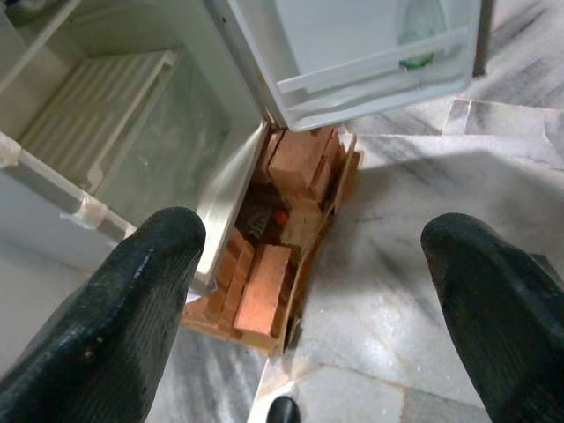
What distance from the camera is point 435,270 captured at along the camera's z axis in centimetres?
9.4

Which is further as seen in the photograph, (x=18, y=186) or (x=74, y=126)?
(x=74, y=126)

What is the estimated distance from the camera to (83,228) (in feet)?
1.435

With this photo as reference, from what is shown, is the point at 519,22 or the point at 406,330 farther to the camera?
the point at 519,22

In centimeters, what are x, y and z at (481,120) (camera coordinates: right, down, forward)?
(51.7, -22.8, 91.6)

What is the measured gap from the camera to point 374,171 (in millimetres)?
936

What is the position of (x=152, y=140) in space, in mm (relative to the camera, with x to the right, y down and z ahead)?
(-232, -121, 637)

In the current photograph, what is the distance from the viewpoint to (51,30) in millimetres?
478

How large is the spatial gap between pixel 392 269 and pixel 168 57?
0.636m

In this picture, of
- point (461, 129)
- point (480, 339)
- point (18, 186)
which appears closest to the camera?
point (480, 339)

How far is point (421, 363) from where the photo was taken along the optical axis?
2.265ft

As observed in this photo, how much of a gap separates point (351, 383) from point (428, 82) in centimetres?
58.5

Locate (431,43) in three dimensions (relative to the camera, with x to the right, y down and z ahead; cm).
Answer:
(23.0, -25.4, 54.4)

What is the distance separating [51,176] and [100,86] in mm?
363

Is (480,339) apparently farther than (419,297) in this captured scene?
No

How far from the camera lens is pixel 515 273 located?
6.7cm

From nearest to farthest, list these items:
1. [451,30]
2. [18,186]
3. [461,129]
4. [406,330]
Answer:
[18,186]
[451,30]
[406,330]
[461,129]

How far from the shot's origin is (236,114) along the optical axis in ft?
2.661

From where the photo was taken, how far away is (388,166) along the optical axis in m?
0.930

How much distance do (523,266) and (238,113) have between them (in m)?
0.786

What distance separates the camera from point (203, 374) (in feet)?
2.670

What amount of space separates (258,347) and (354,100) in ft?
1.843

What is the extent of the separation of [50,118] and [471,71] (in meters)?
0.733
